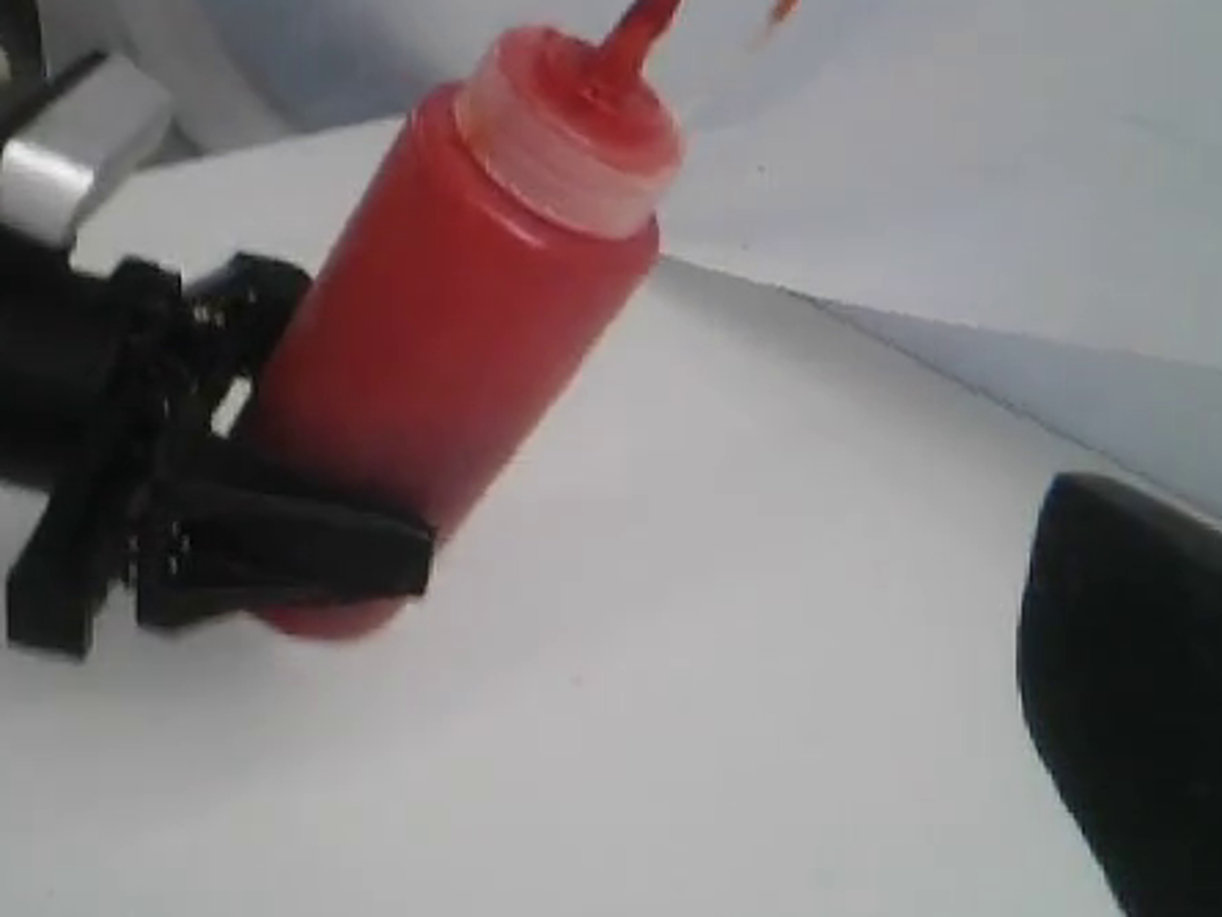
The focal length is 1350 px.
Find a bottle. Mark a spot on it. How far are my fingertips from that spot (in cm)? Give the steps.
Where the fingertips would meet: at (465, 641), depth: about 12.0 cm
Bottle: at (451, 350), depth: about 31.0 cm
Ahead = object depth - fingertip depth = 31.0 - 12.0 = 19.0 cm
Right of the fingertips: about -0.1 cm
Down from the fingertips: about -1.3 cm
Distance = sqrt(ahead^2 + right^2 + down^2) = sqrt(19.0^2 + (-0.1)^2 + (-1.3)^2) = 19.0 cm
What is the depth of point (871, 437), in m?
0.658
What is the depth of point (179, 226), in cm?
82.2
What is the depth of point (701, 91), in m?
0.775
